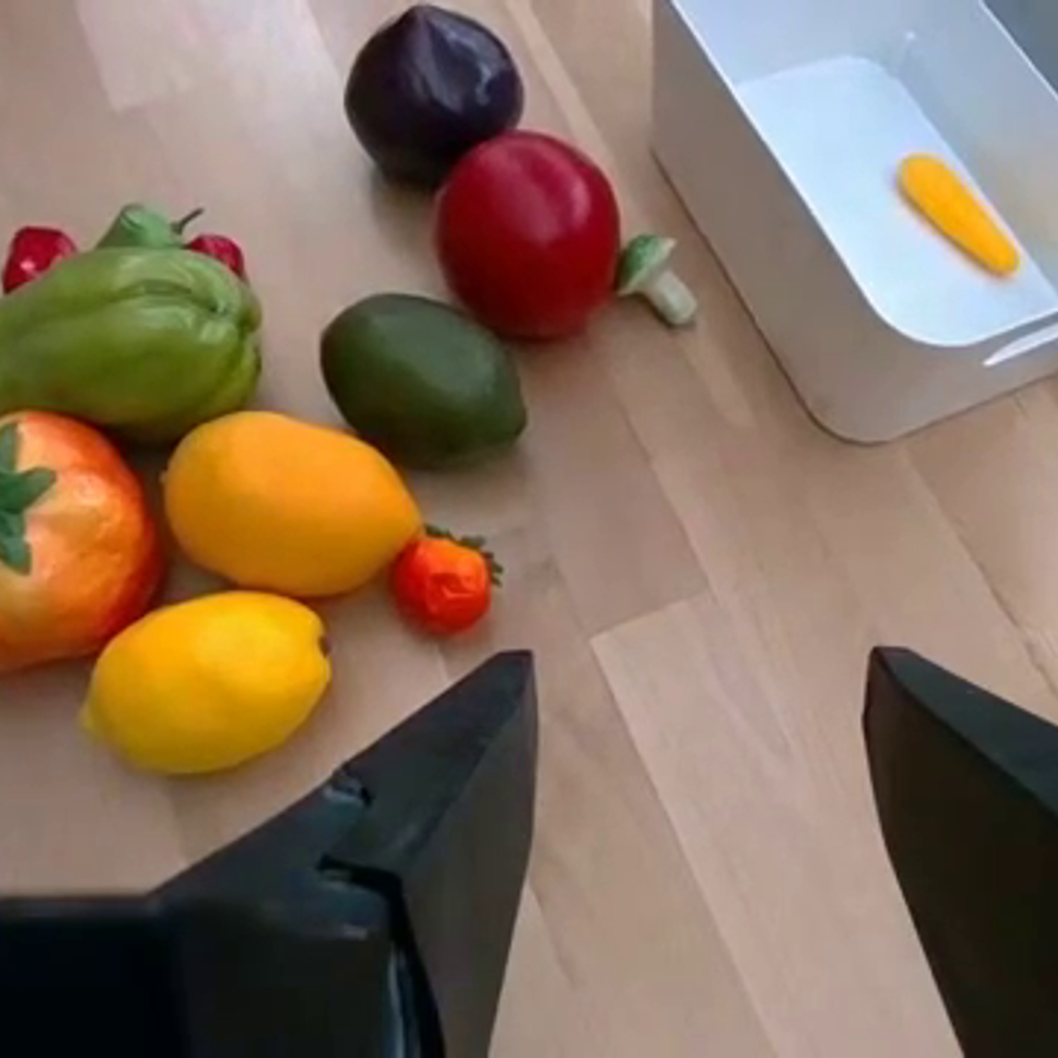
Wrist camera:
Estimate the distance between the camera and the apple @ [527, 227]. (in metres) Return JSON.
Answer:
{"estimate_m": 0.327}
gripper aperture needed for the apple @ [527, 227], in metres? Return JSON.
Answer:
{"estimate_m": 0.065}
i need the depth for the white bin @ [909, 204]
(in metres) Return JSON.
Answer:
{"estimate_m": 0.408}
